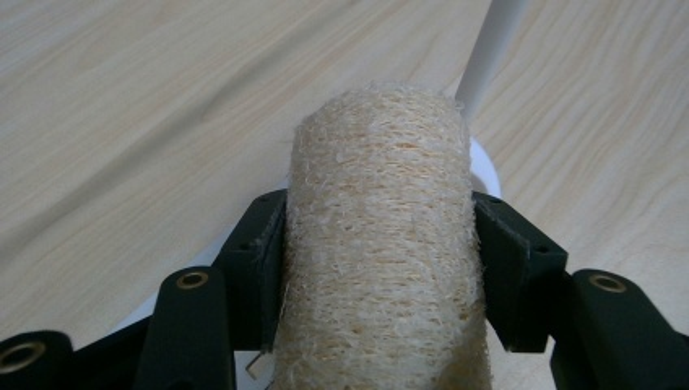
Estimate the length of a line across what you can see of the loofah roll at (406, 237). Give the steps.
Actual size: about 3.8 cm
Edge pixels: (288, 237), (475, 237)
Size in the image = 475 - 288 = 187 px
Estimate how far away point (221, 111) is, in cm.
15.6
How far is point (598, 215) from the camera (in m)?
0.134
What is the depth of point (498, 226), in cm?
7.5
